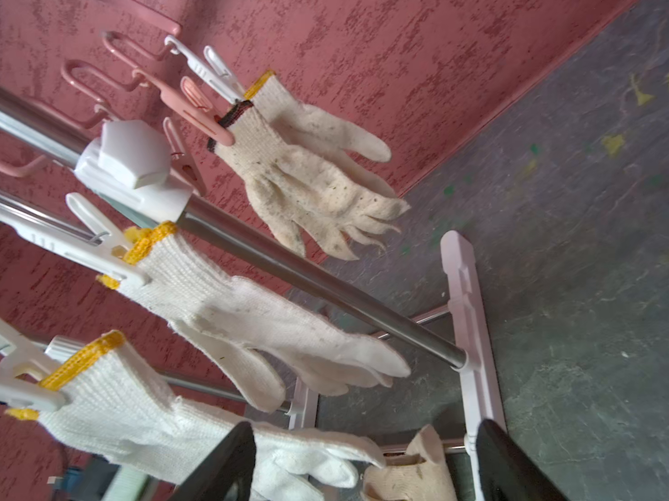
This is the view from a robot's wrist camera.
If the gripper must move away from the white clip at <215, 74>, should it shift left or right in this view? Right
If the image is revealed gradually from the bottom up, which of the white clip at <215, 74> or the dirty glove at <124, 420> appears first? The dirty glove
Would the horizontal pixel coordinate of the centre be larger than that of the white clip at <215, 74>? Yes
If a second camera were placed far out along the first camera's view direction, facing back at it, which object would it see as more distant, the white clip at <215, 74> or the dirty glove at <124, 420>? The dirty glove
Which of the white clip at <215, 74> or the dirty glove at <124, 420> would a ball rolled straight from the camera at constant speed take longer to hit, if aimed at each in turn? The white clip
